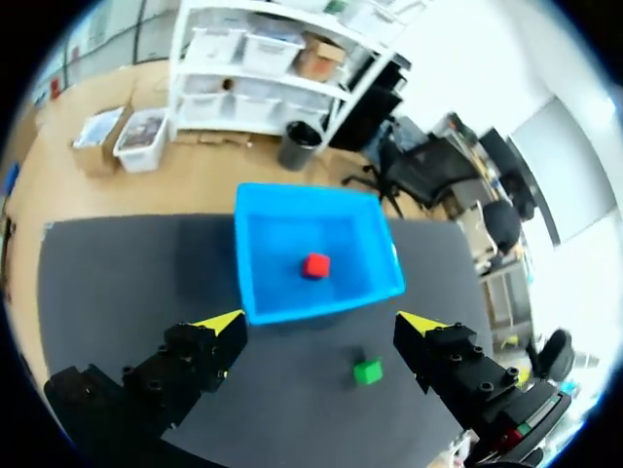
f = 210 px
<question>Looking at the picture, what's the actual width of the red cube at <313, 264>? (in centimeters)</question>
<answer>3.7</answer>
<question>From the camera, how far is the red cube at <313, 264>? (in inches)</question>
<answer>11.1</answer>
